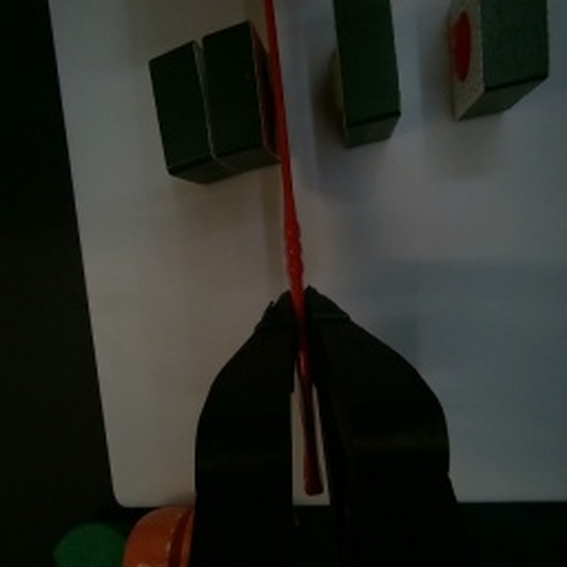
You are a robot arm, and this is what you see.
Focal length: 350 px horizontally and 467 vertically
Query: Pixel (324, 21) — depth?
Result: 165 mm
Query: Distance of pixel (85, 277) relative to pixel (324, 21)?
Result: 167 mm
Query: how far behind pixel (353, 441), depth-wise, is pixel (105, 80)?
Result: 113 mm
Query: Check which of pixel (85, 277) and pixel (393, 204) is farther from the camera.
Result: pixel (85, 277)
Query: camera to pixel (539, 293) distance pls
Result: 161 mm
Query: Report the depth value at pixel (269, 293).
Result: 183 mm
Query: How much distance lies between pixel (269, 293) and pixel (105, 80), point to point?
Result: 124 mm
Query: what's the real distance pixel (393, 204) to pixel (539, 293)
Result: 75 mm
